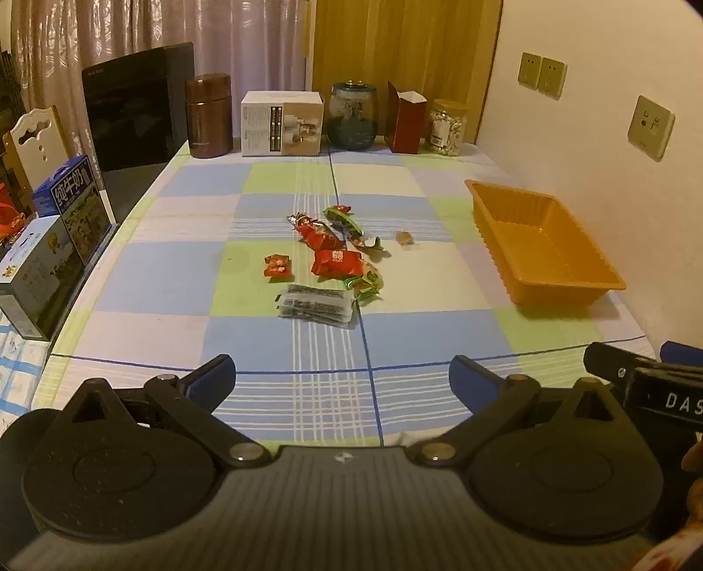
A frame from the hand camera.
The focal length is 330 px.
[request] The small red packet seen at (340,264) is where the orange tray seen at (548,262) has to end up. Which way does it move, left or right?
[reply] Left
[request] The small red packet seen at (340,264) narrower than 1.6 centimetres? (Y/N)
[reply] N
